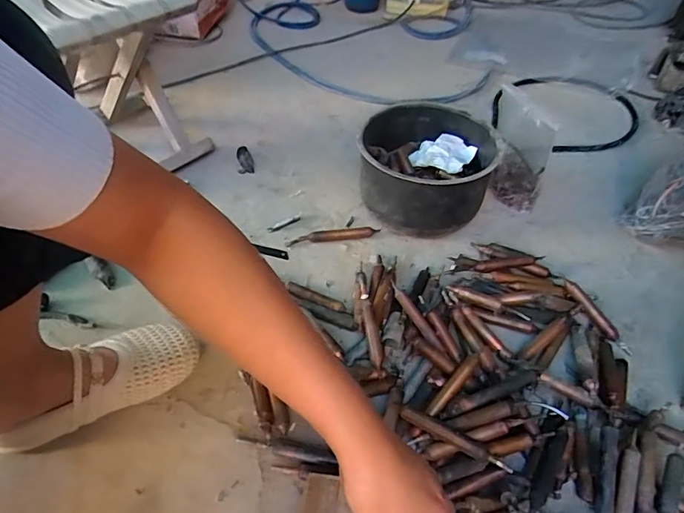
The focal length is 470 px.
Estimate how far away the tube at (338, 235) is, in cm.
79.7
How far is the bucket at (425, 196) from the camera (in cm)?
81.7
